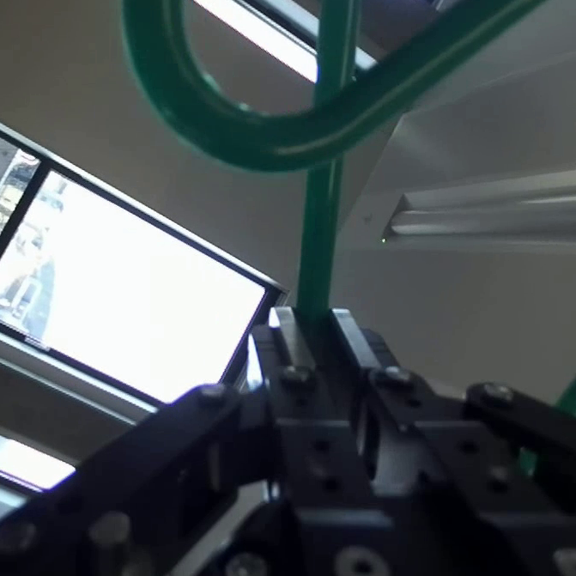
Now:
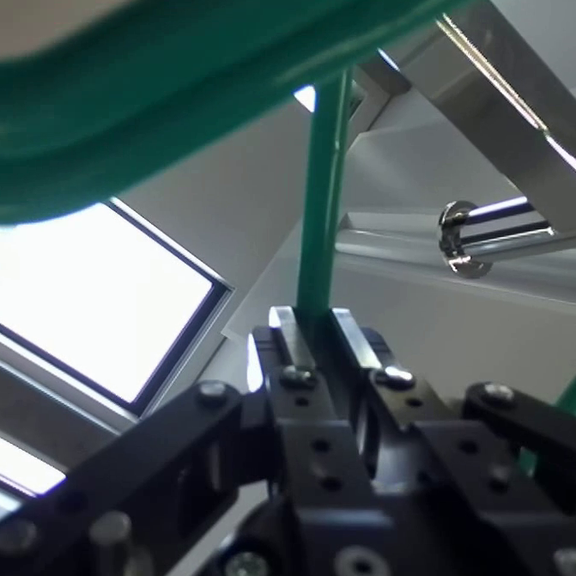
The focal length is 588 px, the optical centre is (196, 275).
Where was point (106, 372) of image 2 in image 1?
[171, 391]
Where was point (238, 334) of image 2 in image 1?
hidden
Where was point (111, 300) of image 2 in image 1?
[166, 317]
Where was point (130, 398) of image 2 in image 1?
hidden
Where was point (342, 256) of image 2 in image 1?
[406, 238]
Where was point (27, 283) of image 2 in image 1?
[83, 310]
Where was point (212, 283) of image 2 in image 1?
[265, 288]
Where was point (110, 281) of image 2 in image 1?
[163, 299]
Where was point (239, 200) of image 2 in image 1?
[283, 201]
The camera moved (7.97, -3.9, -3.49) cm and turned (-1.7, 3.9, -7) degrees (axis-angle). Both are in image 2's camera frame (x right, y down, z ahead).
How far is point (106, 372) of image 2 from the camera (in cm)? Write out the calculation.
Same point in image 1: (171, 391)
Lens distortion: small
With the camera's turn undone = (171, 391) rotated by (1.7, -3.9, 7) degrees = (118, 367)
Disparity in x = 118 − 106 = 12 px
Pixels from centre = 118 − 196 = -78 px
Depth = (focal length × move right − pixels from centre × move ahead) / disparity = (588 × 7.97 − (-78) × (-3.49)) / 12 = (4686.36 − 272.22) / 12 = 4414.14 / 12 = 367.8 cm
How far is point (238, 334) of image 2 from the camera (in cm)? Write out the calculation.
Same point in image 1: hidden, so can't triangulate
Estimated depth ≈ 241.7 cm
